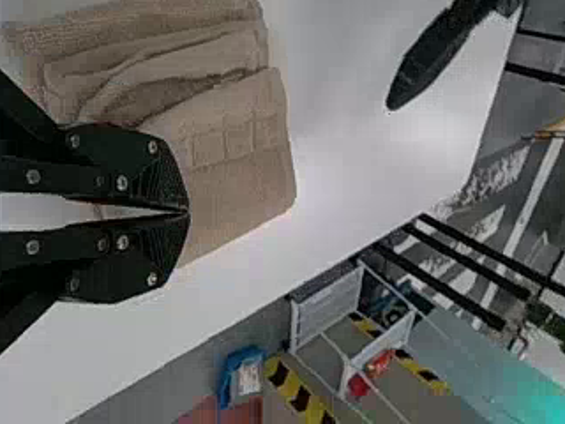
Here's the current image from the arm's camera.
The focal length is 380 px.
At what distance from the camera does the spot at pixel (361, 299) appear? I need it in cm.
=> 258.9 centimetres
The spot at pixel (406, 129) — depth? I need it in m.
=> 0.565 metres
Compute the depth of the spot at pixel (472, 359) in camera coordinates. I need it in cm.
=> 214.8 centimetres
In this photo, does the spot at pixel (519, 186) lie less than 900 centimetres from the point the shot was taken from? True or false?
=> true
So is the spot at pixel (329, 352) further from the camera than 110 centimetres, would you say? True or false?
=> true
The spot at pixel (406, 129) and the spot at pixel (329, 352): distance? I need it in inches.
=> 75.5 inches
